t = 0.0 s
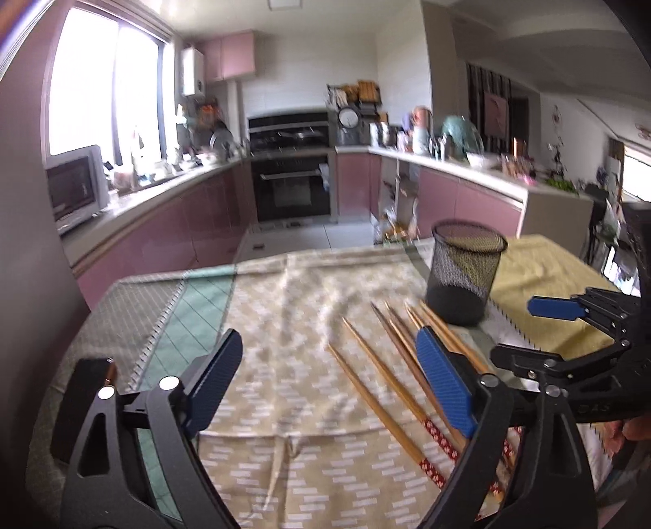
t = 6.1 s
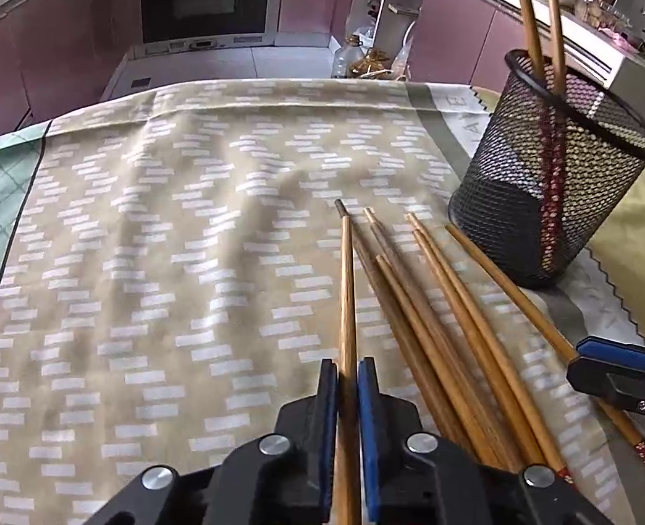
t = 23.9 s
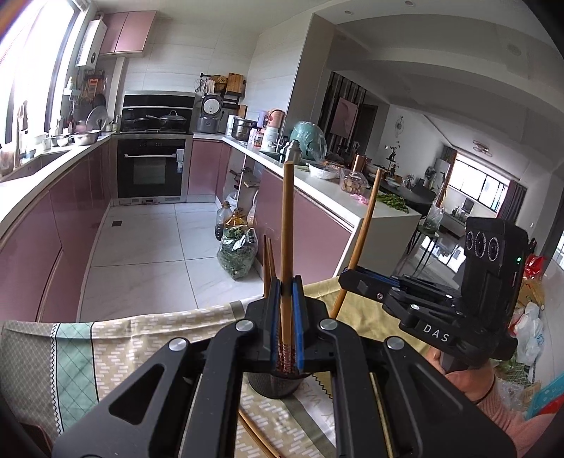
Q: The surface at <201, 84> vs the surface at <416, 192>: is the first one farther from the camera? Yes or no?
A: no
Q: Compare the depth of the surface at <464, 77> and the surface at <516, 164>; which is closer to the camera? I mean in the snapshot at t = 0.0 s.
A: surface at <516, 164>
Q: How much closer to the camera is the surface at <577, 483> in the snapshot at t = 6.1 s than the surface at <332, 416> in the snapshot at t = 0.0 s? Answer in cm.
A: 6
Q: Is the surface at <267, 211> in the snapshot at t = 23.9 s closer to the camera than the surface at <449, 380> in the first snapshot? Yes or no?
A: no
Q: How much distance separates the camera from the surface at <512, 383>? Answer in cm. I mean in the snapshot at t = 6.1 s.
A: 14
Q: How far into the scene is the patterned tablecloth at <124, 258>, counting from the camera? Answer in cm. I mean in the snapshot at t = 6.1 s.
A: 16
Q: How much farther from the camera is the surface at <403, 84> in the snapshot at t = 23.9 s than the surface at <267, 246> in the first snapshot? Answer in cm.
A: 37
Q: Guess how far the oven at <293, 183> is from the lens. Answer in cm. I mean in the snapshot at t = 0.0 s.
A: 238
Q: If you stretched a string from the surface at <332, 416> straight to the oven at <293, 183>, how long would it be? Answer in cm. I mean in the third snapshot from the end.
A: 240
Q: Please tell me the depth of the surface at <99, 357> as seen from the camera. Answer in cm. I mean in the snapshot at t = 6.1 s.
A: 13
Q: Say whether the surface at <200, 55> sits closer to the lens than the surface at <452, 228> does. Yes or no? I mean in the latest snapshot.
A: yes
